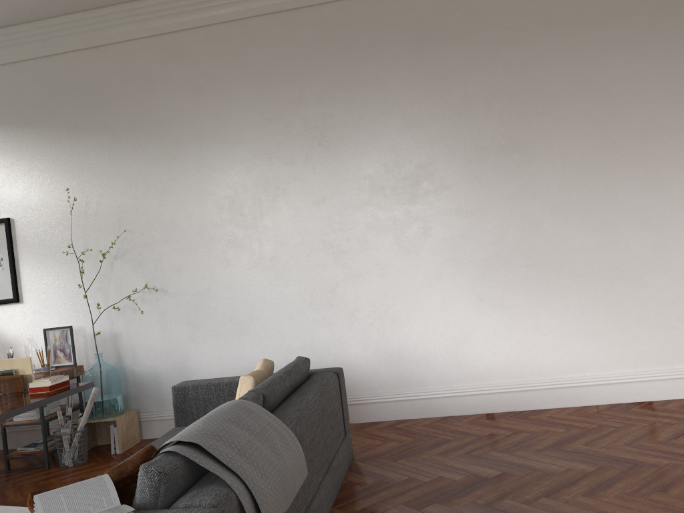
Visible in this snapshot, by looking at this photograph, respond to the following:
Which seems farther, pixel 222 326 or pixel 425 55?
pixel 222 326

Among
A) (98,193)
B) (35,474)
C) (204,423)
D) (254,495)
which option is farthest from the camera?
(98,193)

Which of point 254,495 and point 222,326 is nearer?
point 254,495

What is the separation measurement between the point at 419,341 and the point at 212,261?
6.49 feet

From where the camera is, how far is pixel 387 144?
508cm

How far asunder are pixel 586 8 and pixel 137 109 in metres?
3.97

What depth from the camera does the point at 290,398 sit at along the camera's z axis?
332cm

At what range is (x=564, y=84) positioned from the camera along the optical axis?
485 cm

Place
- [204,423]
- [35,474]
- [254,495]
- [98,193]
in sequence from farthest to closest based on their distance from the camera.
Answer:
[98,193] → [35,474] → [204,423] → [254,495]

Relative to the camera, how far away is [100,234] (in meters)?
5.52

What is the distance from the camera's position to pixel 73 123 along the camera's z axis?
5542mm

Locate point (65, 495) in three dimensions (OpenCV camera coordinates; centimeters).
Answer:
(-86, 70, 185)

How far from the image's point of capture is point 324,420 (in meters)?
3.46

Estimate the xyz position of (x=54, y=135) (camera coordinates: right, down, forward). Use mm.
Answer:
(-2707, -1263, 5574)

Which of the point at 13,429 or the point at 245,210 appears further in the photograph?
the point at 13,429

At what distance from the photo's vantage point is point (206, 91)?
533 cm

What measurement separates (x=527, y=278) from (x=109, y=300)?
3.76 meters

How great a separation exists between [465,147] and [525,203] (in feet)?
2.22

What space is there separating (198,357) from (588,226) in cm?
356

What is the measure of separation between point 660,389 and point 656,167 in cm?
178

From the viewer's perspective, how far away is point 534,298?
4913 mm

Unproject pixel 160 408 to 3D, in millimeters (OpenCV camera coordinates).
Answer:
(-1668, 1279, 5448)

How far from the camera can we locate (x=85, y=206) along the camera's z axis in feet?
18.2
